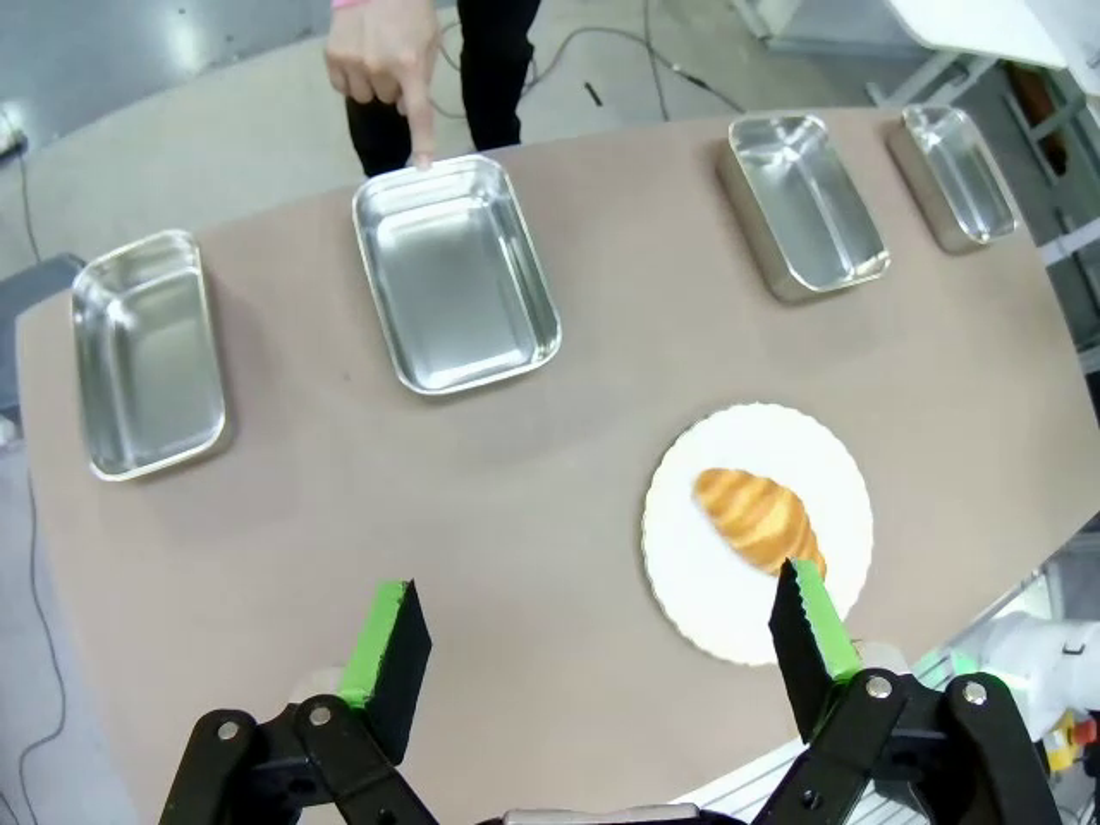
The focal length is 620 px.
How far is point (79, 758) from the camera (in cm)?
106.9
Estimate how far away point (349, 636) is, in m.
0.467
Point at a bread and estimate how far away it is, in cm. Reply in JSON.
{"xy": [753, 511], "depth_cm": 49.9}
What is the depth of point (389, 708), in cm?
10.7
